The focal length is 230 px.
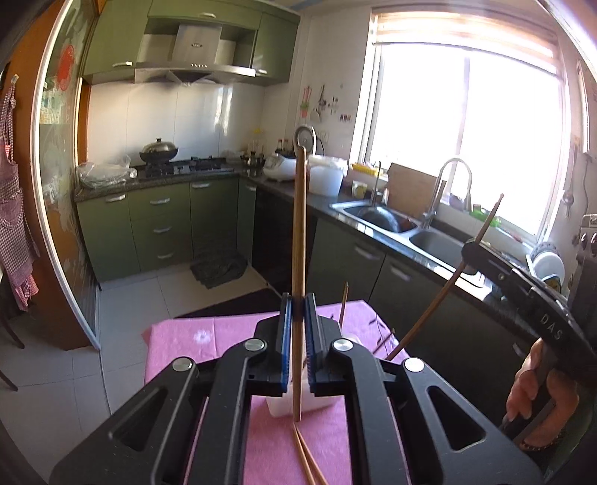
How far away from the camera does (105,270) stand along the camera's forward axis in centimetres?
126.9

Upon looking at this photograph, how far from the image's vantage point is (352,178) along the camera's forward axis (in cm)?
149.6

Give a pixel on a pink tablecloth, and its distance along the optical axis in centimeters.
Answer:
(194, 336), 45.2 centimeters

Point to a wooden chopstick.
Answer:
(299, 231)

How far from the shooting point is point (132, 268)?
56.01 inches

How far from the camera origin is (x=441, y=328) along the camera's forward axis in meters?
0.690

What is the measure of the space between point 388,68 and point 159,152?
1.774 meters

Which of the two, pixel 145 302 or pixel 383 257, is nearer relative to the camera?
pixel 383 257

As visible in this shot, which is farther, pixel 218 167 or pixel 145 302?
pixel 218 167

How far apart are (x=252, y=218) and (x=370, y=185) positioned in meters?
0.857

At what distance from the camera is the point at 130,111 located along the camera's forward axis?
4.210 feet

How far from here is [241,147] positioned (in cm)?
212.2

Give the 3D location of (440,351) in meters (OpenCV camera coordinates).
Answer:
(0.562, 0.418, 0.695)

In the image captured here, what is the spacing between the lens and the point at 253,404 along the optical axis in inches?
13.29

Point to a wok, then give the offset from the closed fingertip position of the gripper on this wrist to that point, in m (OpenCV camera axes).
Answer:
(159, 151), offset (-0.982, -0.699, 1.203)

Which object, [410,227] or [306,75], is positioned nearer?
[410,227]

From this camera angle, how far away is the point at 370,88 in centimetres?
133.1

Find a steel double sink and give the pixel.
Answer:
[403, 228]

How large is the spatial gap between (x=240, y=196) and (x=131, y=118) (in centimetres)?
121.7

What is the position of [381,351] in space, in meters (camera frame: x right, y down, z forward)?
(0.202, 0.256, 0.479)

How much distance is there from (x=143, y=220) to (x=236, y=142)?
121.3cm
